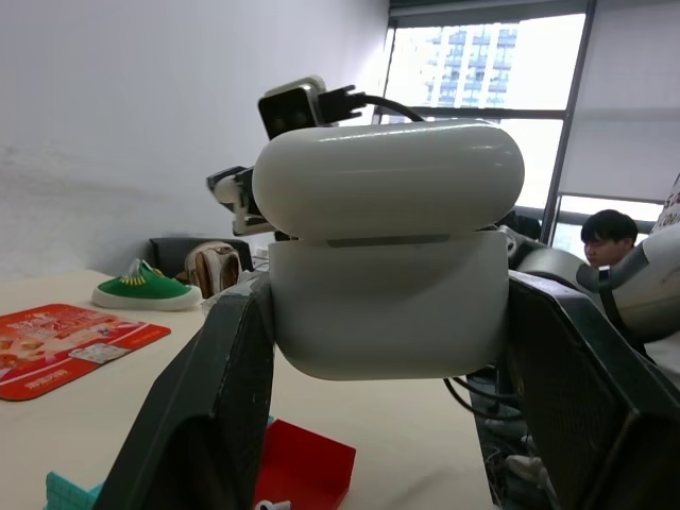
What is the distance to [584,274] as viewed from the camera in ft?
1.058

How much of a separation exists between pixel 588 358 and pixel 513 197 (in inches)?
1.29

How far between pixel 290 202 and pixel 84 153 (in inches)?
39.11

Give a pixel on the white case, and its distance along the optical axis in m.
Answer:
(388, 288), 0.085 m

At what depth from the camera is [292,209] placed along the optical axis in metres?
0.079

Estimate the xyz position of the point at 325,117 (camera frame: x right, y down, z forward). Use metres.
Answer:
(-0.006, -0.103, 0.303)

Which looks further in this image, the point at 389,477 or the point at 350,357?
the point at 389,477

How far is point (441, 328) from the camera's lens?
8.5cm

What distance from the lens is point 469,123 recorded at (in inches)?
3.10

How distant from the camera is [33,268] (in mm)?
812

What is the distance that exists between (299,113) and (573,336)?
256mm

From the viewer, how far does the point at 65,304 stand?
675 millimetres

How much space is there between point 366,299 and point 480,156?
35 mm

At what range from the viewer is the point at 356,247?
0.086 meters

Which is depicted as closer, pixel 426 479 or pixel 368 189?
pixel 368 189

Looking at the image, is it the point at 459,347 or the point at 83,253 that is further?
the point at 83,253

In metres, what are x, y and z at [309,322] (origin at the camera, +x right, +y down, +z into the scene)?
(-0.005, 0.014, 0.088)

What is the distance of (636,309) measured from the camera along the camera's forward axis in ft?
0.968
